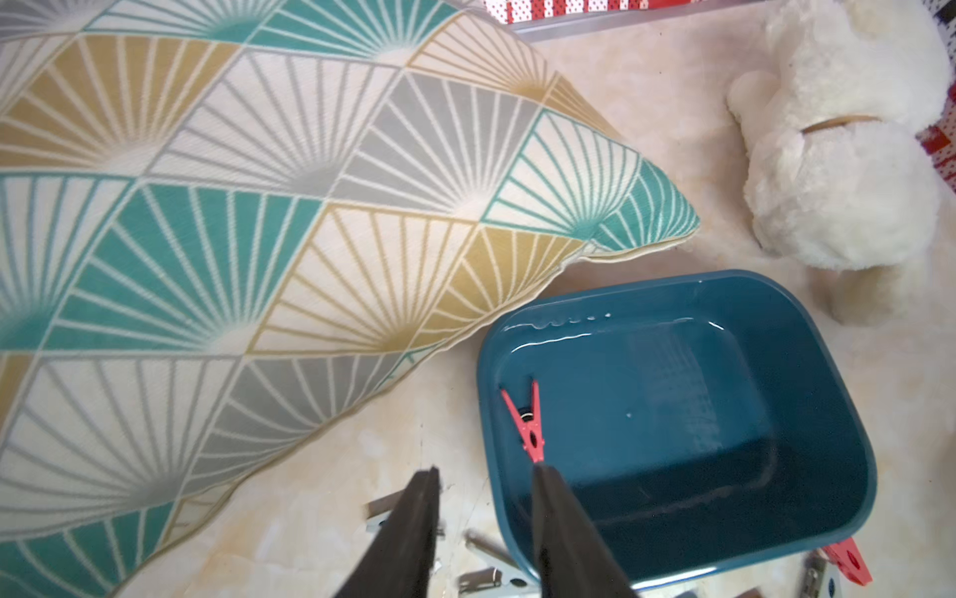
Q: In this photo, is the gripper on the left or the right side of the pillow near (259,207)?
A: right
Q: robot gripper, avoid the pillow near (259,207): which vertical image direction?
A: down
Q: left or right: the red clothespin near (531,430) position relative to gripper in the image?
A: right
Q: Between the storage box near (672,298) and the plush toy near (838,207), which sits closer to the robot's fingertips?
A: storage box
